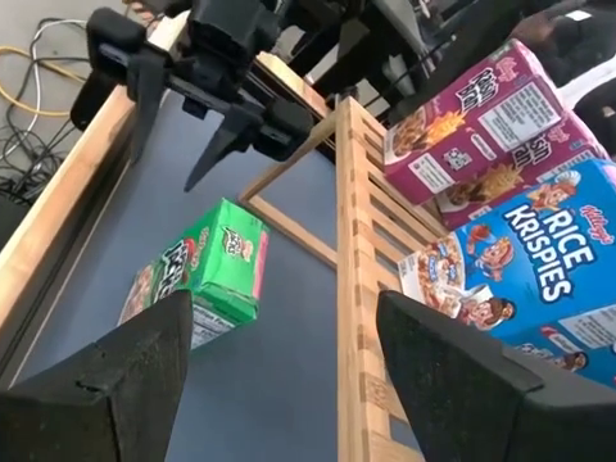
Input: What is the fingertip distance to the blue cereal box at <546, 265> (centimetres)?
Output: 16.1cm.
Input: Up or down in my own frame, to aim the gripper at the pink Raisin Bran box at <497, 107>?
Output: Up.
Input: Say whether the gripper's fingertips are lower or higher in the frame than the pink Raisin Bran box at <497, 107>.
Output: Lower.
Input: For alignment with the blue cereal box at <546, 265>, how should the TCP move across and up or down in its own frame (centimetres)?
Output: Right 13.3cm, down 2.6cm.
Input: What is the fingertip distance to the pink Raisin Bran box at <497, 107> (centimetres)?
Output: 25.2cm.
